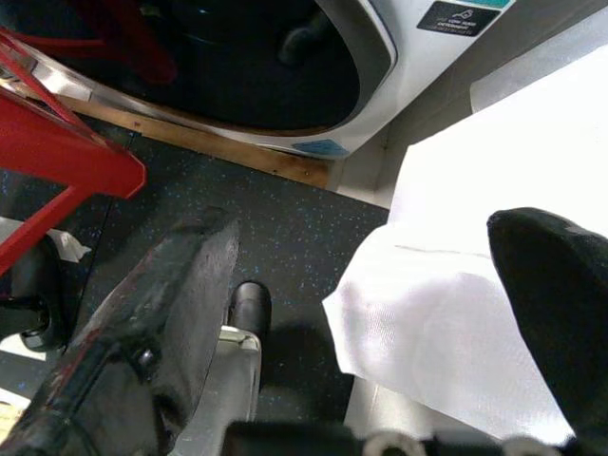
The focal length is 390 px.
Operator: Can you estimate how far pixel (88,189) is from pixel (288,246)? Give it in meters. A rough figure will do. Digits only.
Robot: 0.30
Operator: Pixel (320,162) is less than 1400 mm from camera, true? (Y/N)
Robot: Y
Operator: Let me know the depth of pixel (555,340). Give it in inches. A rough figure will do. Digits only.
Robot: 3
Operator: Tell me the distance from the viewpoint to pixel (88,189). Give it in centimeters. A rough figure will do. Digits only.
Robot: 50
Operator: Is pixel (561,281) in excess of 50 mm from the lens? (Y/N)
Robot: Y
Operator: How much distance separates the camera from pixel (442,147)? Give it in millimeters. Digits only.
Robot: 313
